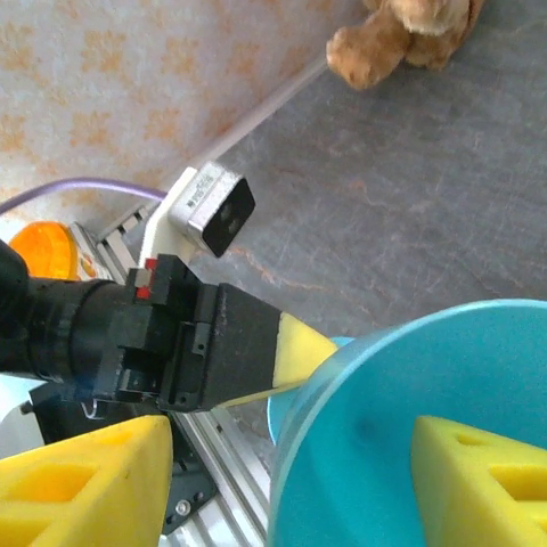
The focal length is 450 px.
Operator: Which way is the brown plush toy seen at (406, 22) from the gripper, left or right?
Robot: Going by the photo, right.
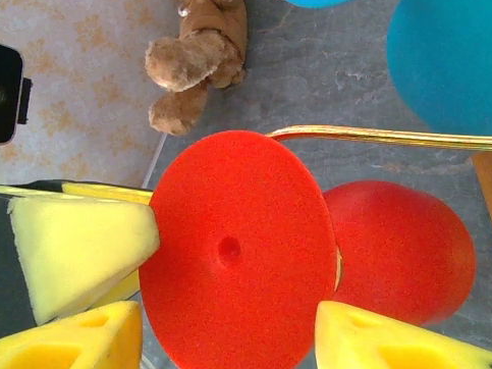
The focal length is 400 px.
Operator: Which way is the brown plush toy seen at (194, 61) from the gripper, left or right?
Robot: Going by the photo, left.
